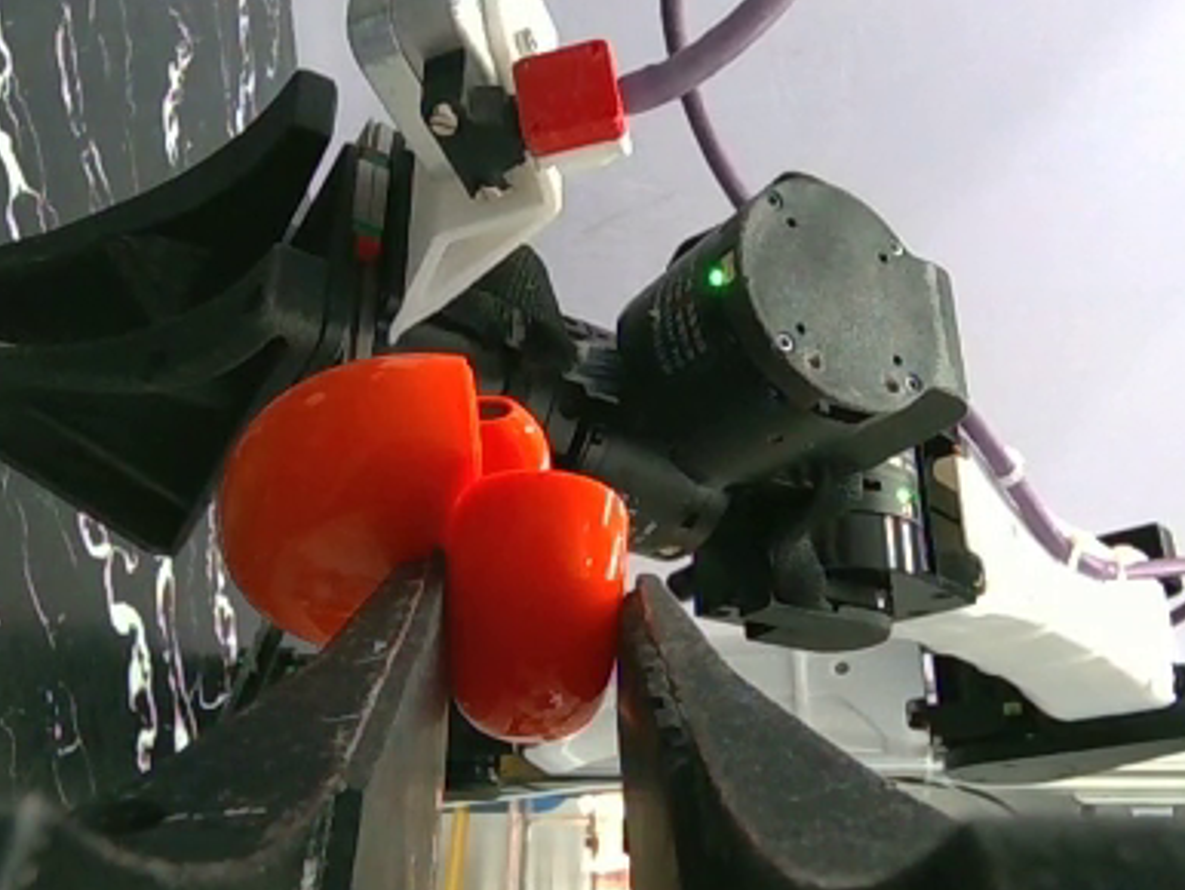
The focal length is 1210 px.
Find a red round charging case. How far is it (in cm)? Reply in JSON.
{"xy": [508, 572], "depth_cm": 13.2}
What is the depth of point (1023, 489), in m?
0.402
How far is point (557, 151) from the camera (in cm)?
21.7
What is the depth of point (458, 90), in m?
0.217
